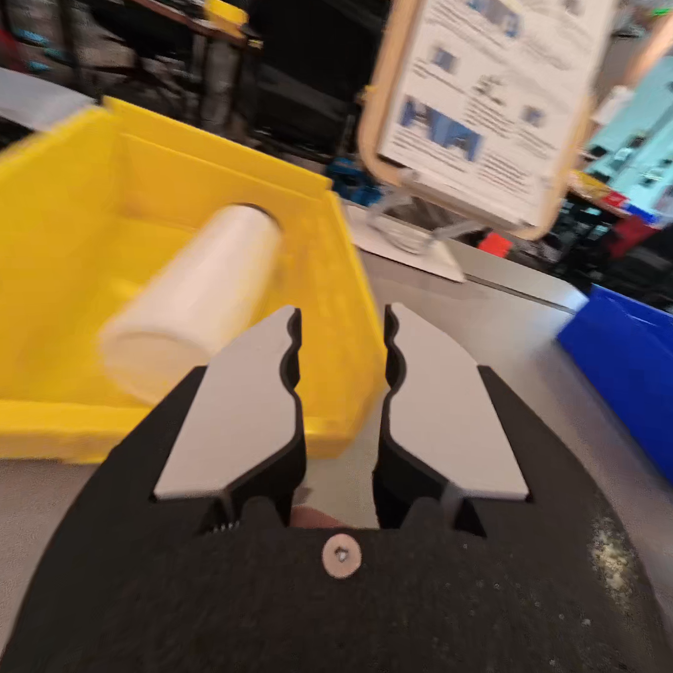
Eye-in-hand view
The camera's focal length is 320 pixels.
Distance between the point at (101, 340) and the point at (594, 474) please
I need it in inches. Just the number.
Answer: 17.8
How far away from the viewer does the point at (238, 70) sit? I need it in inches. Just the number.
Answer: 60.4
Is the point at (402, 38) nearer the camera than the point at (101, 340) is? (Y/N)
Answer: N
